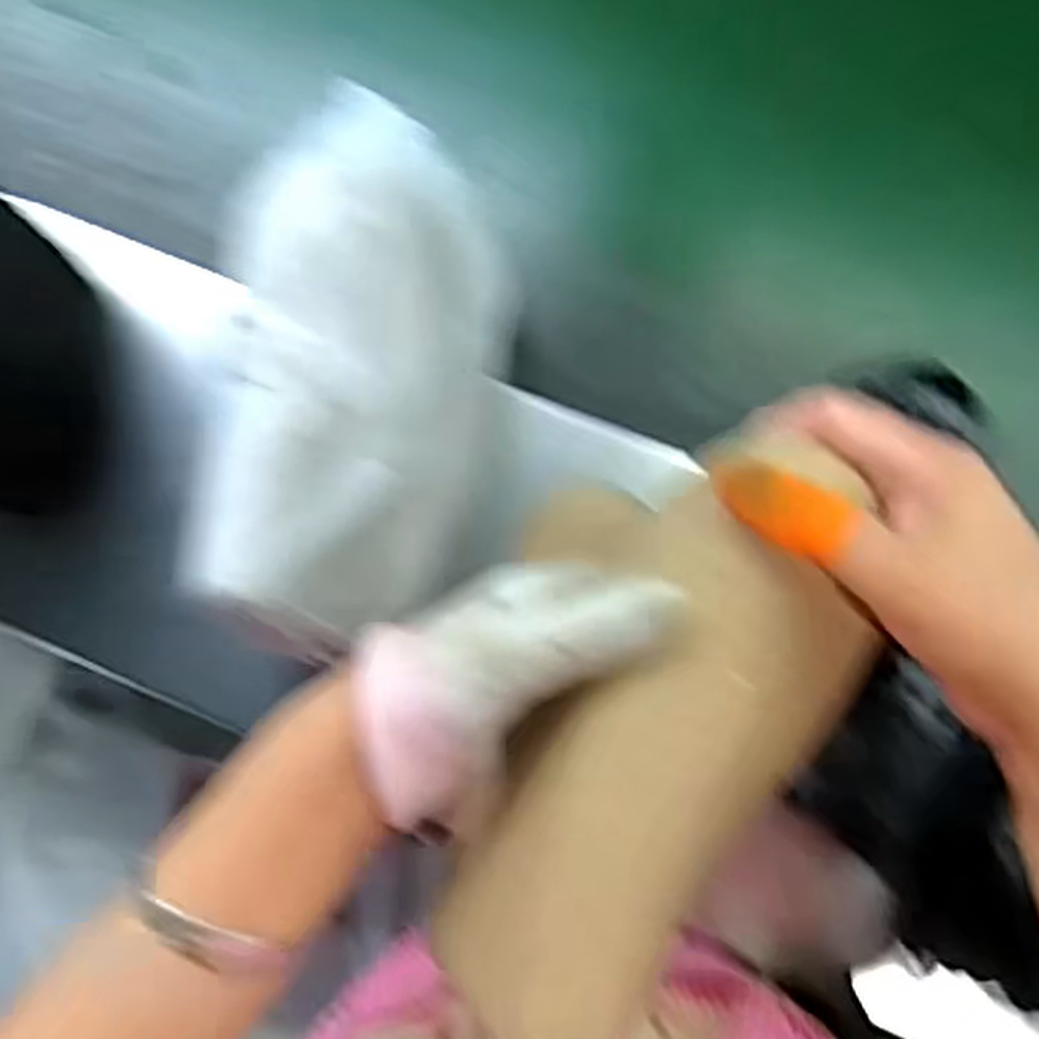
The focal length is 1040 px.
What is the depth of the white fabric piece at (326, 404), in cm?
48.1
